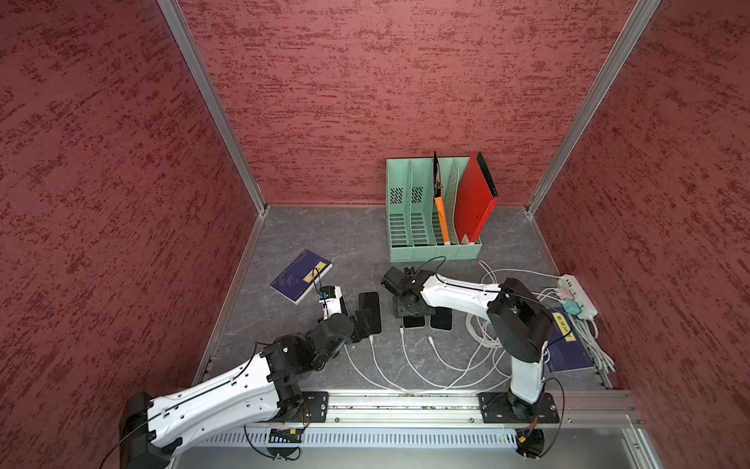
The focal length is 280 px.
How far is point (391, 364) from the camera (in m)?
0.829
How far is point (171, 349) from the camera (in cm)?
74.8
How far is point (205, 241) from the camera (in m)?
0.886
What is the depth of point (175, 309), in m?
0.758
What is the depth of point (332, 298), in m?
0.670
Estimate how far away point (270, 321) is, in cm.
91.1
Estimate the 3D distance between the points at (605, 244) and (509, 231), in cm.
33.3
